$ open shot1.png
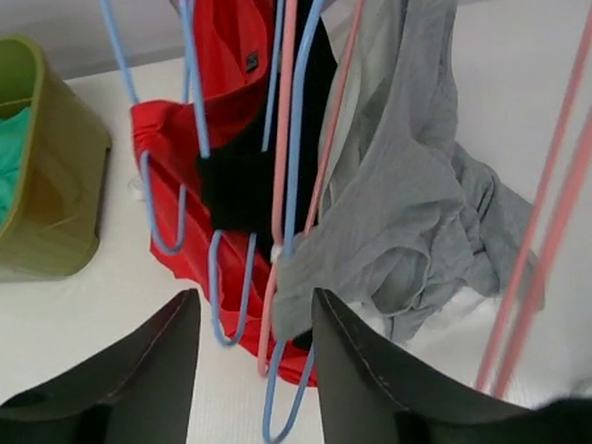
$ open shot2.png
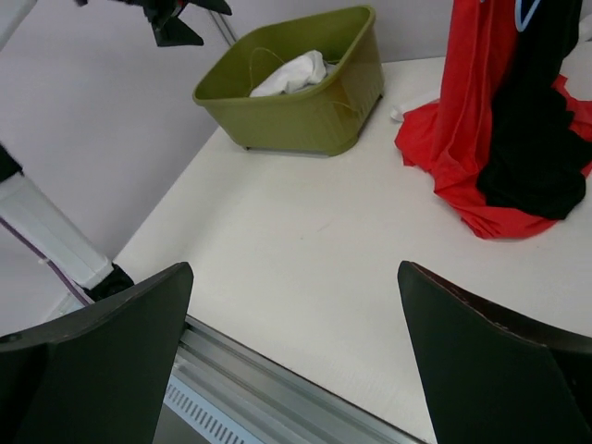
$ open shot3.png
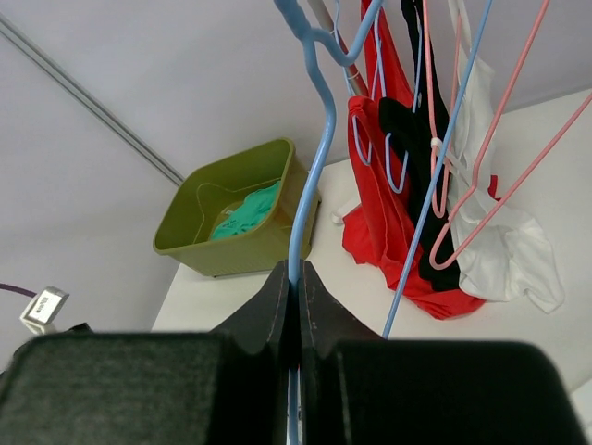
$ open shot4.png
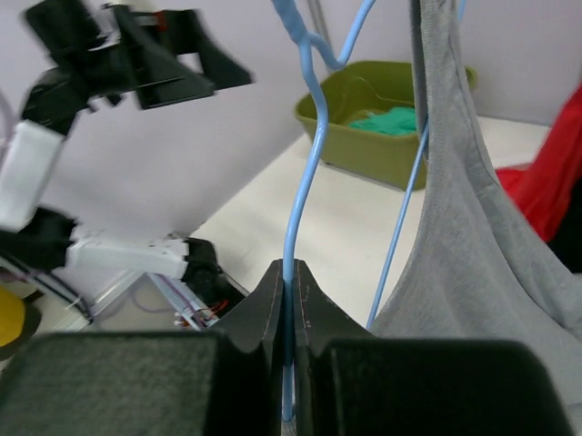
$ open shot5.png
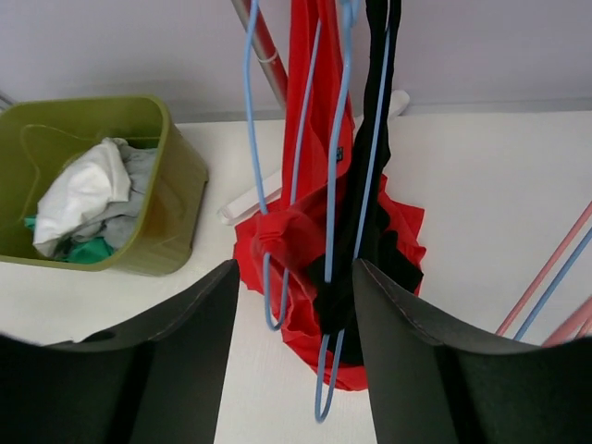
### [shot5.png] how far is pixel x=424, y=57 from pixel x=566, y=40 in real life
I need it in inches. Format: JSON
{"estimate_in": 6.8}

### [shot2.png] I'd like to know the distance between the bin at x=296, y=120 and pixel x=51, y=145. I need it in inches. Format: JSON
{"estimate_in": 21.2}

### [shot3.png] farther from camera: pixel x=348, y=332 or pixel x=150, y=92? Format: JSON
{"estimate": "pixel x=150, y=92"}

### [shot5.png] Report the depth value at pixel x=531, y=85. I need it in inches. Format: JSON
{"estimate_in": 21.2}

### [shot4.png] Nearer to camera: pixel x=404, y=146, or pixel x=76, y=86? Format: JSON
{"estimate": "pixel x=76, y=86"}

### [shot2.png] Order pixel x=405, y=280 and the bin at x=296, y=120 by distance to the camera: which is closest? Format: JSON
{"estimate": "pixel x=405, y=280"}

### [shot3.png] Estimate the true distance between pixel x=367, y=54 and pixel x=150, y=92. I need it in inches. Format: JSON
{"estimate_in": 23.5}

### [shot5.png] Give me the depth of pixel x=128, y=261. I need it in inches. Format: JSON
{"estimate_in": 19.3}

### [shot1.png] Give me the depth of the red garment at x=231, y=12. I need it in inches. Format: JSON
{"estimate_in": 16.9}

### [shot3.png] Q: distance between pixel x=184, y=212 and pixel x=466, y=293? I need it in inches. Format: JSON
{"estimate_in": 28.1}

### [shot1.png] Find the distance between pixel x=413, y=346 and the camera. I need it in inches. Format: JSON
{"estimate_in": 20.2}

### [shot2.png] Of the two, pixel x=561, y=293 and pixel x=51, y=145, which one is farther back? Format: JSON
{"estimate": "pixel x=51, y=145"}

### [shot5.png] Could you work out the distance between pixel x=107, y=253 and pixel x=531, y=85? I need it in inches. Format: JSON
{"estimate_in": 27.8}

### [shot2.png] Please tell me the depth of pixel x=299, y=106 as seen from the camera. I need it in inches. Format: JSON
{"estimate_in": 24.4}

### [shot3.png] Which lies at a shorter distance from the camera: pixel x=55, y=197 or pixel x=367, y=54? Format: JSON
{"estimate": "pixel x=367, y=54"}

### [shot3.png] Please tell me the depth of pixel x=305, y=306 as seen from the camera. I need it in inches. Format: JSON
{"estimate_in": 3.8}

